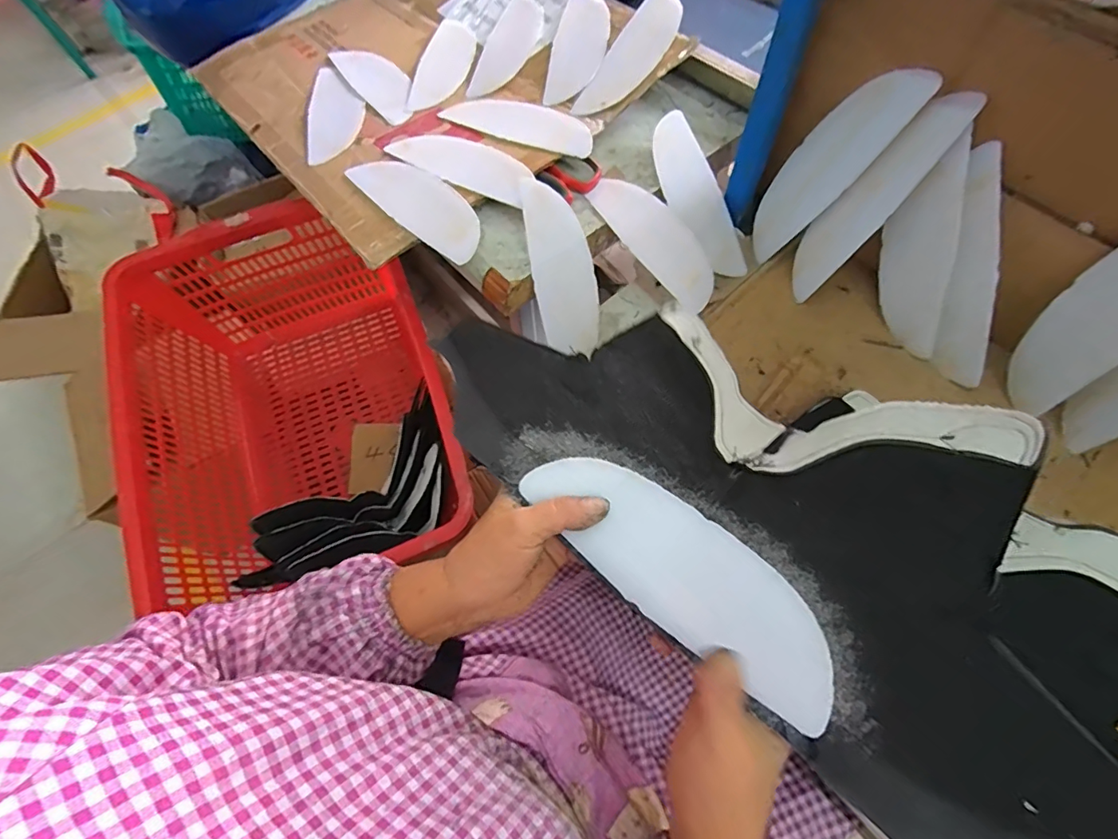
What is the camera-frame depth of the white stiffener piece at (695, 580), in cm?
30.1
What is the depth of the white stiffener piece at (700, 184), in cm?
59.5
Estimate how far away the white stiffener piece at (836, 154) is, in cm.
51.5
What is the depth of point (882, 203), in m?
0.488
